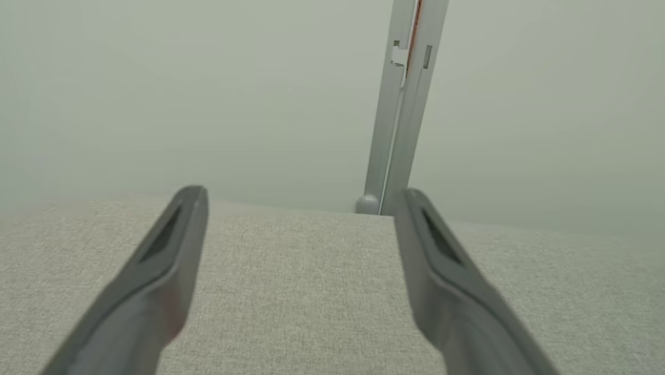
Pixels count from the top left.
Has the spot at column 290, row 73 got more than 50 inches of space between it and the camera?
no
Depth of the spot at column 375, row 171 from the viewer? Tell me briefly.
31.9 inches, roughly.
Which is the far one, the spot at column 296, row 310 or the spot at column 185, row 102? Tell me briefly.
Farther: the spot at column 185, row 102
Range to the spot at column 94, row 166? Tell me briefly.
The spot at column 94, row 166 sits about 30.6 inches away.
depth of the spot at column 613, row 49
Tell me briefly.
Depth: 28.7 inches.
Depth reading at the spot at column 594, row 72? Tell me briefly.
29.2 inches from the camera.
